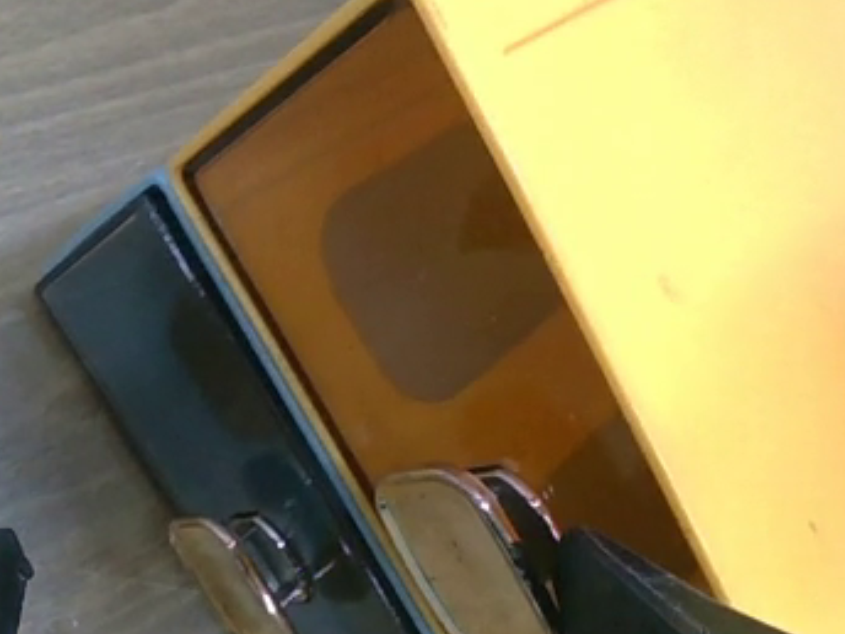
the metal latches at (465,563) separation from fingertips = 2.8 centimetres
